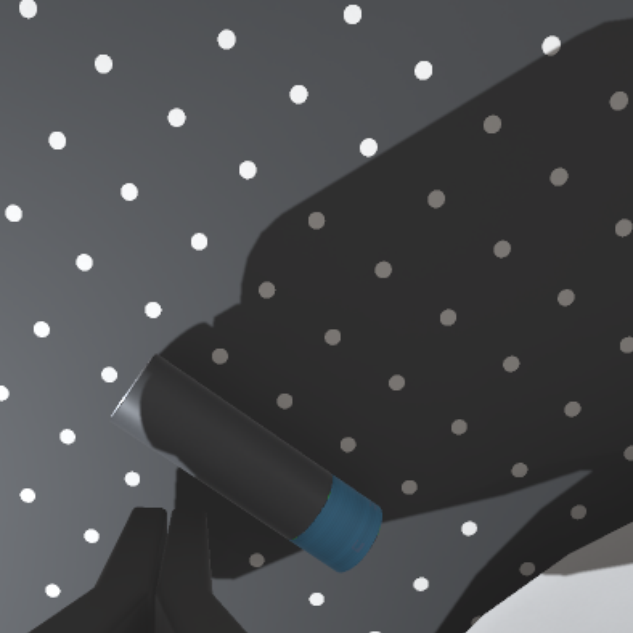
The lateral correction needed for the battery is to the right.
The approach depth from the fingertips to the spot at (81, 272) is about 11 mm.
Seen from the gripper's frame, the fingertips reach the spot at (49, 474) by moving 24 mm left, 14 mm up and 9 mm forward.
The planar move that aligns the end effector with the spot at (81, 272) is 16 mm left and 52 mm up.
